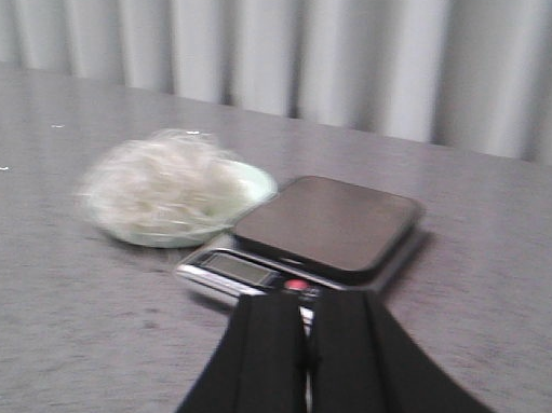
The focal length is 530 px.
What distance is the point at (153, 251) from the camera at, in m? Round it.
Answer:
0.49
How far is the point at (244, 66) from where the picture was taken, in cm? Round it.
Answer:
89
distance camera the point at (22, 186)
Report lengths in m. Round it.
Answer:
0.62
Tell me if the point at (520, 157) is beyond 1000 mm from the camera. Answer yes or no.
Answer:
No
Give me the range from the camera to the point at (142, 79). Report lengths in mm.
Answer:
1026
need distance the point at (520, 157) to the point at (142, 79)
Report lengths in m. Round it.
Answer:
0.69
